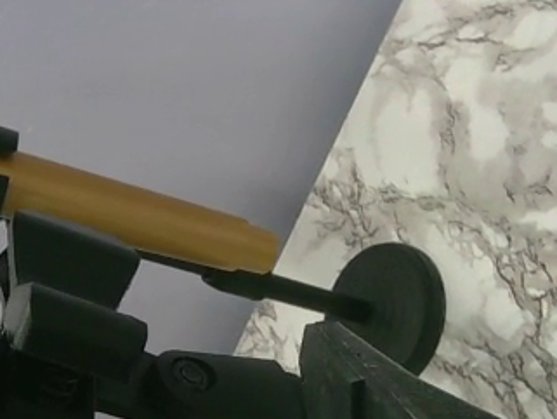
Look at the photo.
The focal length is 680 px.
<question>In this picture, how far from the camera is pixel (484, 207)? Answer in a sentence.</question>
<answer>From the lens, pixel (484, 207) is about 464 mm away.</answer>
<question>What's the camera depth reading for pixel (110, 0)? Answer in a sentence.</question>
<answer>Relative to the camera, pixel (110, 0) sits at a depth of 557 mm.</answer>
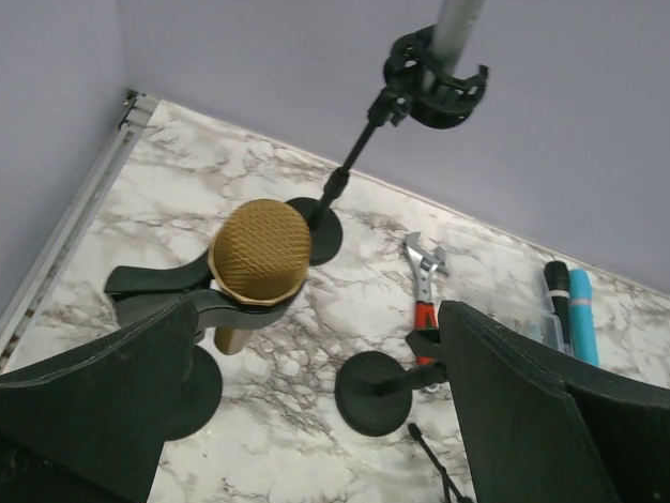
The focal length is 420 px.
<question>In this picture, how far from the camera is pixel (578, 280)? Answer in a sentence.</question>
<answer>From the lens, pixel (578, 280) is about 746 mm away.</answer>
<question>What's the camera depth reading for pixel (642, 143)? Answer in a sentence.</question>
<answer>Relative to the camera, pixel (642, 143) sits at a depth of 581 mm.</answer>
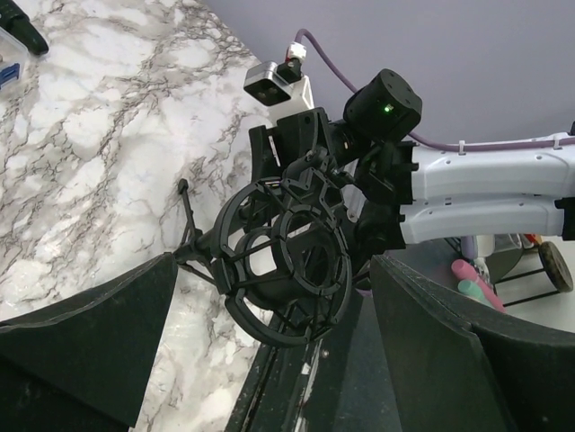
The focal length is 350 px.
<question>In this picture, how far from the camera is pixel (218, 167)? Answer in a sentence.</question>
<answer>From the lens, pixel (218, 167) is about 532 mm away.</answer>
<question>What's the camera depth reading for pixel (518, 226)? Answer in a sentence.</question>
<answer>Relative to the camera, pixel (518, 226) sits at a depth of 435 mm.</answer>
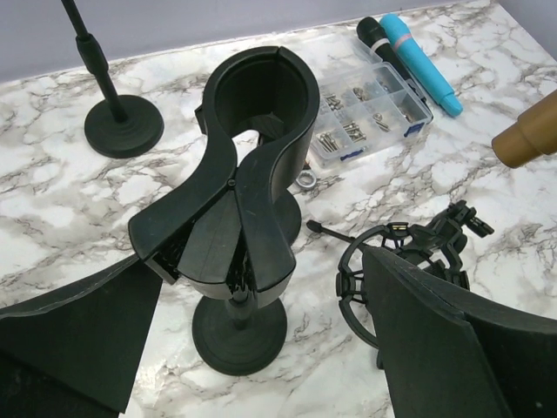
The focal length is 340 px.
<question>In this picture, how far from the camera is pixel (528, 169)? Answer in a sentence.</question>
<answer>From the lens, pixel (528, 169) is about 553 mm away.</answer>
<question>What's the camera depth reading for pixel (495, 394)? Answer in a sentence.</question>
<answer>Relative to the camera, pixel (495, 394) sits at a depth of 63 mm.</answer>
